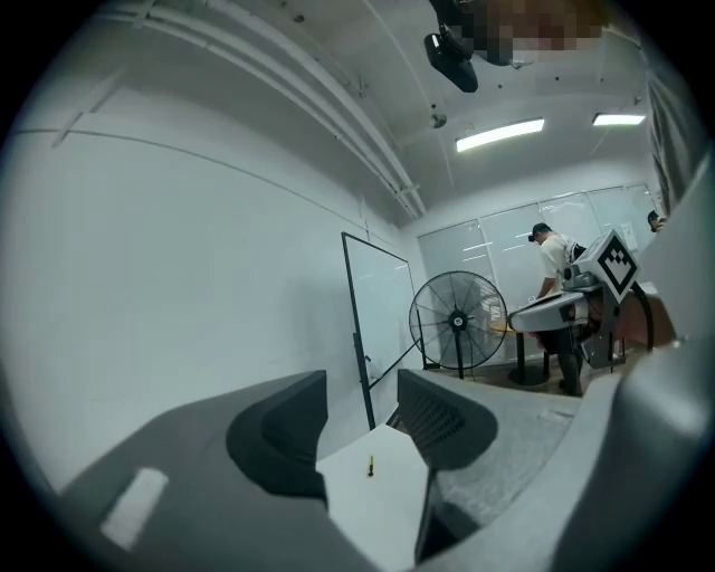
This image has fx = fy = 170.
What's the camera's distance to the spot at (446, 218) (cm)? 240.8
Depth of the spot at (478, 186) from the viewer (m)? 2.078
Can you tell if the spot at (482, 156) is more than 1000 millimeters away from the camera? Yep.
